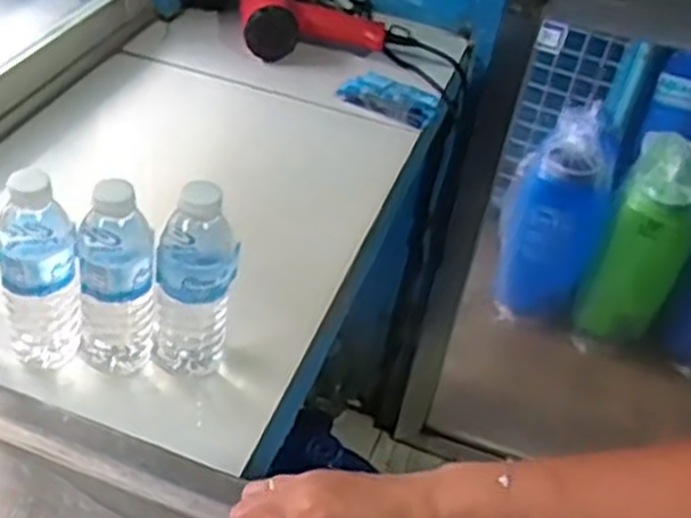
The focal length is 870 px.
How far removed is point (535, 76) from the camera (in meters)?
2.156

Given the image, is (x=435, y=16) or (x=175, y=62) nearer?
(x=175, y=62)

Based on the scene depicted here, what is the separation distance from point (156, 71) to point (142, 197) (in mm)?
175

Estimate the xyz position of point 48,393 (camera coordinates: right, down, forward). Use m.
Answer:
(-0.243, 0.110, 0.690)

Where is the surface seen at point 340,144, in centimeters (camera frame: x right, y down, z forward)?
(-0.7, -14.4, 109.5)

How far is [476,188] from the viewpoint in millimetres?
1487

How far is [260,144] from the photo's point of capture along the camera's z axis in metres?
1.109

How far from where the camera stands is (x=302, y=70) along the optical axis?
1151mm

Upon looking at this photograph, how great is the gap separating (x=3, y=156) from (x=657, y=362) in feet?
5.368

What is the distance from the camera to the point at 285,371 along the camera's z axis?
0.744 meters

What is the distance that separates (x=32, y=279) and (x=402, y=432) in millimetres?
1225

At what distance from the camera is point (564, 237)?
2.039m

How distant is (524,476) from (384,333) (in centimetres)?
114.2

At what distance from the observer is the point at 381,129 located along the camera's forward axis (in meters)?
1.080

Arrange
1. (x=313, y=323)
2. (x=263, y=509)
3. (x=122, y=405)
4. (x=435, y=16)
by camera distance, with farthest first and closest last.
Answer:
(x=435, y=16) → (x=313, y=323) → (x=122, y=405) → (x=263, y=509)

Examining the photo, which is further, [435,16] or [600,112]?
[600,112]

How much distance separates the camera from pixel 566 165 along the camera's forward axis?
1.998m

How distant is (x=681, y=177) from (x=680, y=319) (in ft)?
1.135

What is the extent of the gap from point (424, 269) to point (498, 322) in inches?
27.04

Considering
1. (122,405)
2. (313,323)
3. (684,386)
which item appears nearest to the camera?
(122,405)

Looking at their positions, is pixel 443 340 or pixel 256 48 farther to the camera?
pixel 443 340

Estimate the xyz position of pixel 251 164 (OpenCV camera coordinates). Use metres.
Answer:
(-0.124, -0.123, 1.121)

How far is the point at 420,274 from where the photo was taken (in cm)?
156.0
